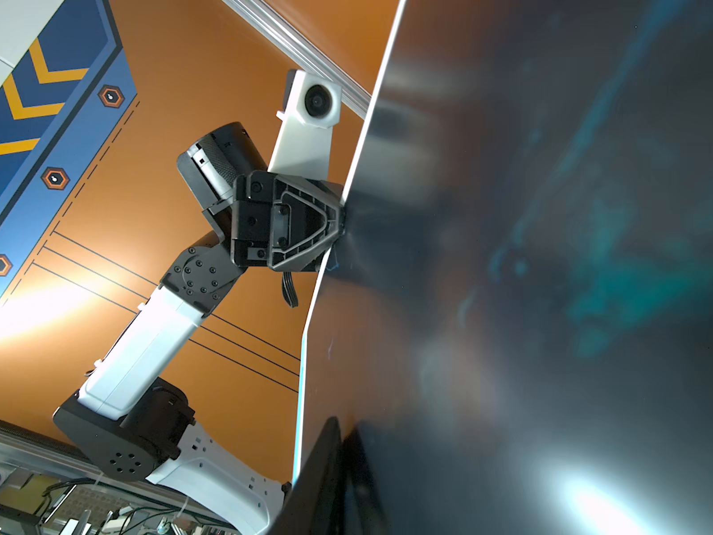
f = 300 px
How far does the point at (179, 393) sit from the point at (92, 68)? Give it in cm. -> 66.0 centimeters
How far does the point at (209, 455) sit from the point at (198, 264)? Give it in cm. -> 28.8 centimeters
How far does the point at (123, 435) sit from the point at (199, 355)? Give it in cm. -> 41.1 centimeters
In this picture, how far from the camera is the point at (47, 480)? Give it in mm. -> 616 millimeters
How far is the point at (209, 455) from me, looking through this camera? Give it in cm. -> 43.6 centimeters
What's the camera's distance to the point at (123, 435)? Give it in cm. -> 35.7 centimeters
